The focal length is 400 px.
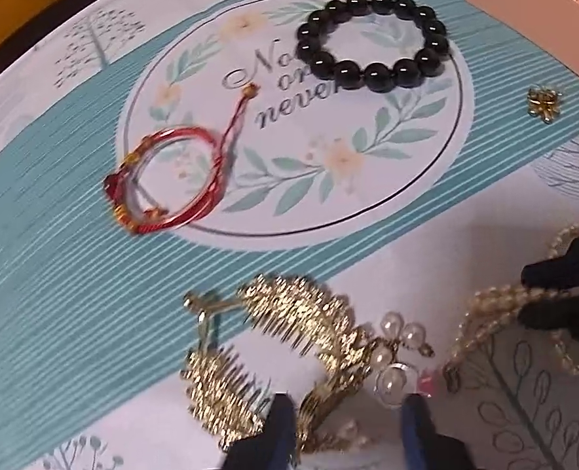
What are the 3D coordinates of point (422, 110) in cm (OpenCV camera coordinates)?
(6.5, -6.5, 19.2)

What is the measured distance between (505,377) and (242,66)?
21.7 centimetres

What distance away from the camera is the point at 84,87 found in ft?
0.86

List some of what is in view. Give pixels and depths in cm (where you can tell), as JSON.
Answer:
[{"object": "red cord bracelet", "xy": [170, 188]}, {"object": "small gold charm", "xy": [545, 103], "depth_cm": 17.6}, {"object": "gold hair comb", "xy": [268, 355], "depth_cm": 15.5}, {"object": "black bead bracelet", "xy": [373, 44]}, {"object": "wooden dresser", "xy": [0, 2]}]

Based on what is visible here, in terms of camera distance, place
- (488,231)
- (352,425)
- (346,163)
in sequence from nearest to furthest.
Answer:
(352,425) < (488,231) < (346,163)

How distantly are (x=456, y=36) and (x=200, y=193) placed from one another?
0.585 feet

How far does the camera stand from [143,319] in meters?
0.17

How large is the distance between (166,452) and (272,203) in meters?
0.12

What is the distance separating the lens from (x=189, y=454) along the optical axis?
0.470ft

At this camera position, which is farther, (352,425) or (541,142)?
(541,142)

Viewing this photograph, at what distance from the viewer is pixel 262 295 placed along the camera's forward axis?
16.4 centimetres

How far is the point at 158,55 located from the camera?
254mm

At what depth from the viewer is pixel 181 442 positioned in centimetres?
14.6

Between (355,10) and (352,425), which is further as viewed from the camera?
(355,10)

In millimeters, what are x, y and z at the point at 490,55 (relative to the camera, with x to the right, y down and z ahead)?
(114, -113, 204)

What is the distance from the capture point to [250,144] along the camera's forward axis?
200 millimetres

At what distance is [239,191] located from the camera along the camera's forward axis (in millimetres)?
190

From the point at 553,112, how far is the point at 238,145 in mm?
168
